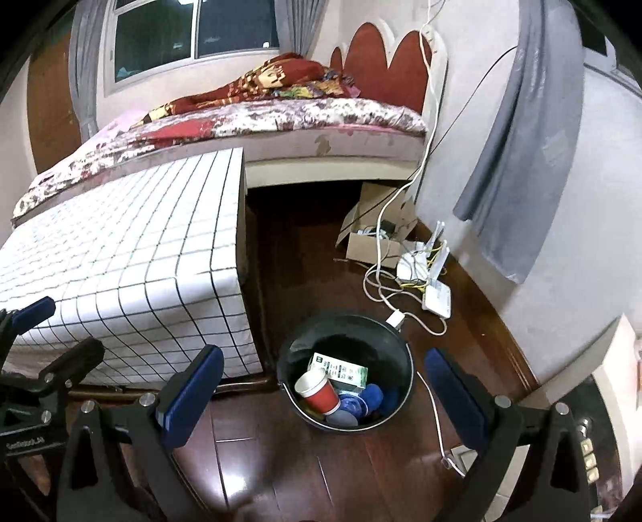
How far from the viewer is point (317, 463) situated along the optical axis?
1.463 ft

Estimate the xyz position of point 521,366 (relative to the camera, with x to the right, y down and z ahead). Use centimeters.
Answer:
(64.0, 29.1, 56.9)

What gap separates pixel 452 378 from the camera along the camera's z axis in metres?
0.082

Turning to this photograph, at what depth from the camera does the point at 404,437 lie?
1.624ft

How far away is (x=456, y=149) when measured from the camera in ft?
2.407

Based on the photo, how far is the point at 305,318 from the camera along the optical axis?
740 millimetres

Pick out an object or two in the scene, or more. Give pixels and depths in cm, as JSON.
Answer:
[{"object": "black bucket", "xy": [397, 361], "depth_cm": 44.8}, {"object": "open cardboard box", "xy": [373, 245], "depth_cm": 86.9}, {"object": "bed", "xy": [281, 117], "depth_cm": 65.3}, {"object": "dark wooden floor", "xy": [321, 474], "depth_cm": 42.8}, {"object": "router", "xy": [435, 297], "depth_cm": 77.0}, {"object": "red paper cup", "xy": [319, 392], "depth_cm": 41.8}]

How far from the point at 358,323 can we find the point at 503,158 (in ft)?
1.744

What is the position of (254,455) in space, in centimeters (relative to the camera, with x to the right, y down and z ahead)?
(-16.2, 41.3, 44.6)

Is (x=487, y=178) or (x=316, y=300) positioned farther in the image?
(x=316, y=300)

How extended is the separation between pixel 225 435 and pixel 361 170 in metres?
0.951

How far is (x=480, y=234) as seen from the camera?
1.871ft

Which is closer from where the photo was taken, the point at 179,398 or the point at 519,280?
the point at 179,398

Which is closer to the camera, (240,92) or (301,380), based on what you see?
(301,380)

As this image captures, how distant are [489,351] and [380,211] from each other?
720 mm

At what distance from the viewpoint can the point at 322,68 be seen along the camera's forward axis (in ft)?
3.659

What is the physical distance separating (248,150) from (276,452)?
33.21 inches

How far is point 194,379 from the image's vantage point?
0.079 metres
